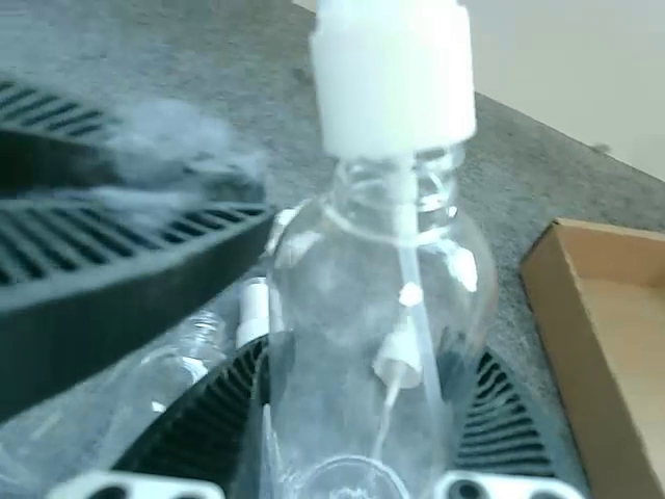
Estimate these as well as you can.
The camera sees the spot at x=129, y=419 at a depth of 17.9 centimeters.
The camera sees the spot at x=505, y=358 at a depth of 23.7 centimeters.
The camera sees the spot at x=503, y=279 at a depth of 27.6 centimeters.
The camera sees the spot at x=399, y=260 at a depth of 7.3 centimeters.
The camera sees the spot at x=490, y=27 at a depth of 39.6 centimeters.
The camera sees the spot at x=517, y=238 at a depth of 30.5 centimeters.
